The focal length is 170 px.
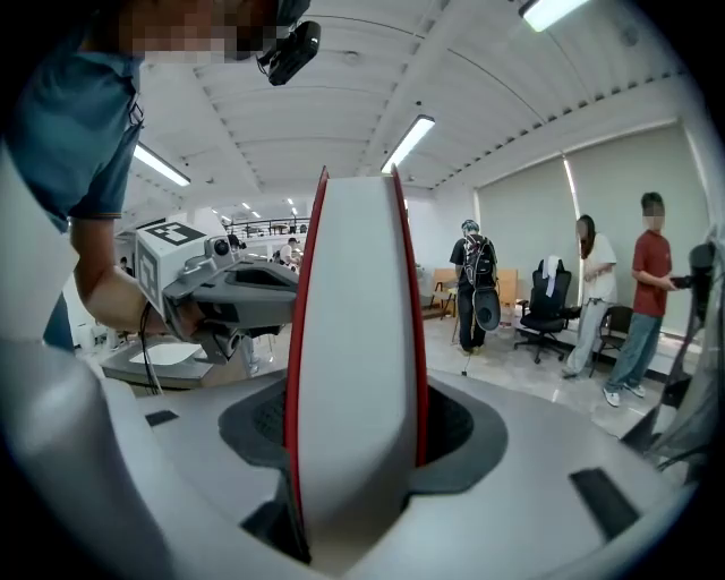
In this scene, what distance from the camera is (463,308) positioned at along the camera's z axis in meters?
1.73

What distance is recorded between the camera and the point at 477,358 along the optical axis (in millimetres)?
1676

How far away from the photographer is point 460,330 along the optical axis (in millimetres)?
1800

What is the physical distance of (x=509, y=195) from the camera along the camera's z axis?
2075 millimetres

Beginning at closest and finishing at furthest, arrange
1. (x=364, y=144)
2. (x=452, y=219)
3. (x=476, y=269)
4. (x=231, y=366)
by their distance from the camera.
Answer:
(x=231, y=366) → (x=476, y=269) → (x=364, y=144) → (x=452, y=219)

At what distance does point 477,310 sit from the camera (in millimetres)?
1580

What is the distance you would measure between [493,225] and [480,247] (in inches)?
63.38

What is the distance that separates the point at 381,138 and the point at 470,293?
7.140 feet

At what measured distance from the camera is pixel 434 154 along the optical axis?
86.21 inches

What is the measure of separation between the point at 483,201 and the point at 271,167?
3.70 metres

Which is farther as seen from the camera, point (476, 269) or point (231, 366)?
point (476, 269)

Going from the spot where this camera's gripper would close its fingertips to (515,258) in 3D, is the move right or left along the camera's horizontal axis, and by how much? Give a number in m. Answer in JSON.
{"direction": "right", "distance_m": 2.495}

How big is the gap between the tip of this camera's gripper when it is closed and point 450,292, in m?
3.27

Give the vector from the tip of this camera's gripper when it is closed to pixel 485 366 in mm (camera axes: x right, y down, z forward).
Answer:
(1317, 799, 1397)

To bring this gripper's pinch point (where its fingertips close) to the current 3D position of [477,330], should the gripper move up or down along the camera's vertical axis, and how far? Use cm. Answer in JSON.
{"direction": "down", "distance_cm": 44.8}

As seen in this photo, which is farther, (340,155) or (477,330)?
(340,155)

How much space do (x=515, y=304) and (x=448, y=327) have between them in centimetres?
113.9

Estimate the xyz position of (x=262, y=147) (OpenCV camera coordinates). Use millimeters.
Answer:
(-1348, -1867, 1716)

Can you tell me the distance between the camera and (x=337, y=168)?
8.338 feet

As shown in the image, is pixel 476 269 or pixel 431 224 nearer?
pixel 476 269

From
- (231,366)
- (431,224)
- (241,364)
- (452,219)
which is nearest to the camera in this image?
(231,366)

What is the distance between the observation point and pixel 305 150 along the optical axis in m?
1.97

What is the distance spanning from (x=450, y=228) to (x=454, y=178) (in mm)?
1018

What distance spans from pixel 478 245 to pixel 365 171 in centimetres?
206.8

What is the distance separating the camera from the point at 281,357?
6.421 ft

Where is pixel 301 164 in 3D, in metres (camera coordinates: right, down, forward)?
(-0.977, -1.960, 2.316)

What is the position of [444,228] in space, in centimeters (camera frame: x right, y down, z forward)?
(177.7, -127.8, 340.7)
